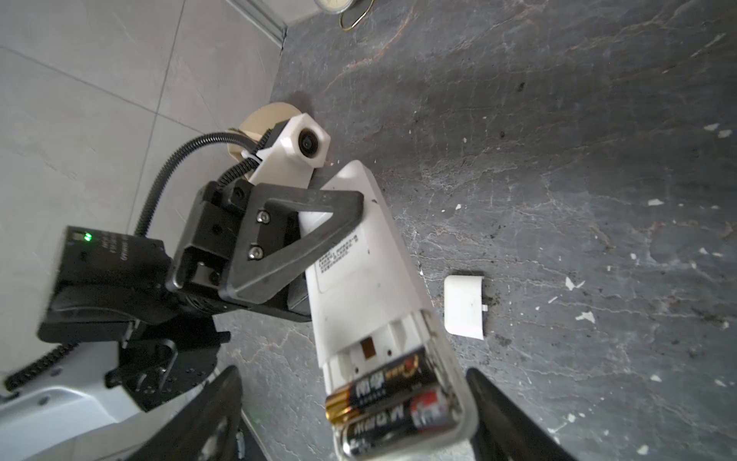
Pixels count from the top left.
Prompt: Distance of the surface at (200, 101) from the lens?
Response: approx. 0.561 metres

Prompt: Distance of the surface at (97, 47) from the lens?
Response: approx. 0.440 metres

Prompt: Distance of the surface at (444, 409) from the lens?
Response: approx. 0.076 metres

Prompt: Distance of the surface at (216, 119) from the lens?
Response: approx. 0.592 metres

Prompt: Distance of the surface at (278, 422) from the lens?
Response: approx. 0.403 metres

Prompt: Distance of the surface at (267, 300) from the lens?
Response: approx. 0.143 metres

